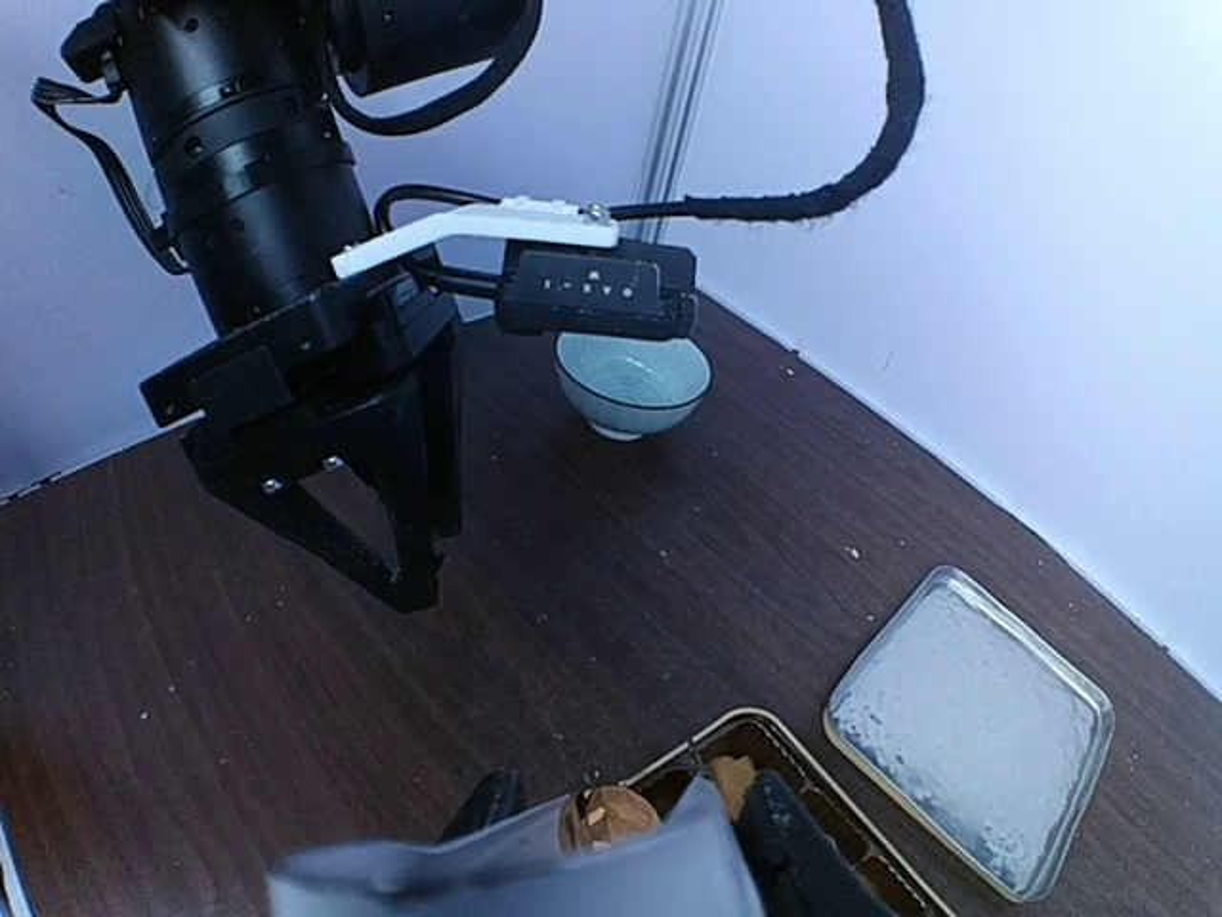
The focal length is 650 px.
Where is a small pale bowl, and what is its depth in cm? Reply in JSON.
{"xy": [669, 383], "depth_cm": 47.2}
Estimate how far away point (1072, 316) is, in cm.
43.0
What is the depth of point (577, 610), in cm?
36.1
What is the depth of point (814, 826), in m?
0.073
